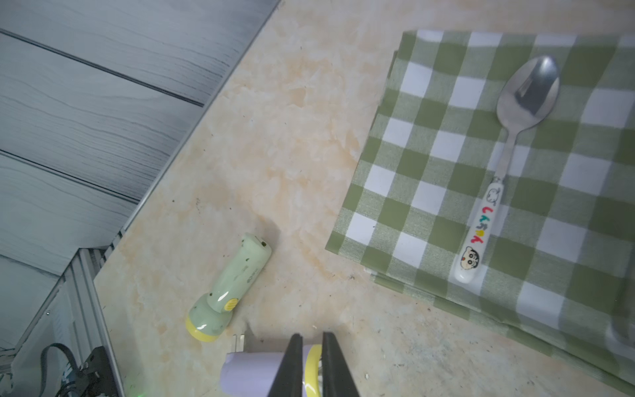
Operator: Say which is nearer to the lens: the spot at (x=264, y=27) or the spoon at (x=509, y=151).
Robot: The spoon at (x=509, y=151).
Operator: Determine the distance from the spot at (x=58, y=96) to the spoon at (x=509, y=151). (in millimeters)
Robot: Around 537 mm.
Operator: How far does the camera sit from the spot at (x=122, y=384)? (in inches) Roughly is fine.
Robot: Around 13 in.
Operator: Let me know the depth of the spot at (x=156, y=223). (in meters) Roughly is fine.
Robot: Around 0.38 m.
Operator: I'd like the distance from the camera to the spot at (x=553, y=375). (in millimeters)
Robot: Around 159 mm.
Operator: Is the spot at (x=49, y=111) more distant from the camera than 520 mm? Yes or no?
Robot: No.
